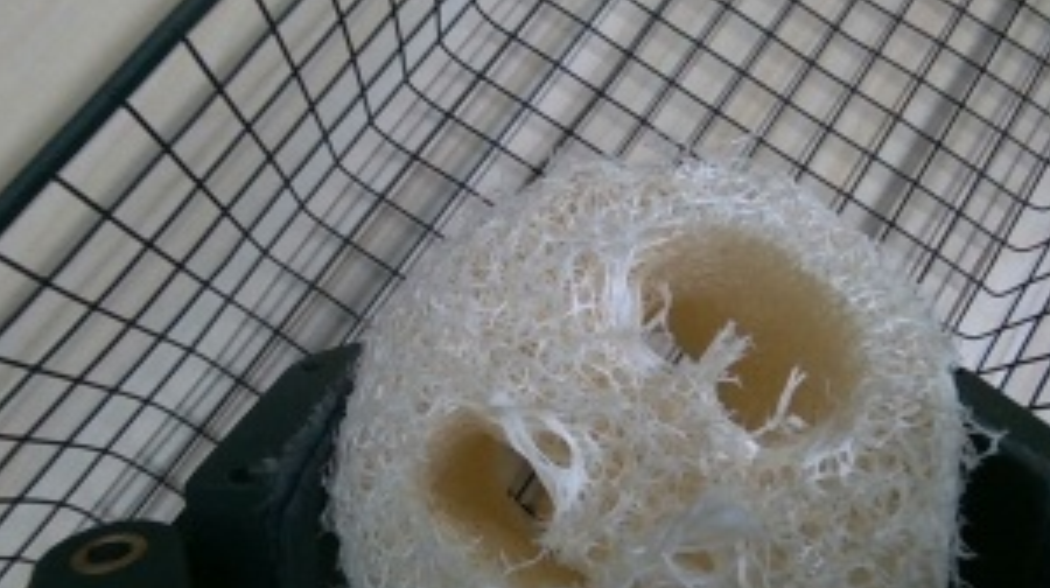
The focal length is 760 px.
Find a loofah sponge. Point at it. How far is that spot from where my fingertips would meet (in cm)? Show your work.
Where the fingertips would meet: pixel (618, 397), depth ~ 11.4 cm
Loofah sponge: pixel (652, 442), depth ~ 6.8 cm
Ahead = object depth - fingertip depth = 6.8 - 11.4 = -4.6 cm
Right of the fingertips ~ -0.1 cm
Down from the fingertips ~ 0.1 cm
Total distance = sqrt(ahead**2 + right**2 + down**2) = sqrt((-4.6)**2 + (-0.1)**2 + 0.1**2) = 4.6 cm
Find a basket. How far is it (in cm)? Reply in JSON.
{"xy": [1013, 85], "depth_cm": 19.8}
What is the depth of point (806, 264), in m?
0.07
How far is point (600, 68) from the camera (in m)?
0.19
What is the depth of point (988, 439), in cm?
7.7
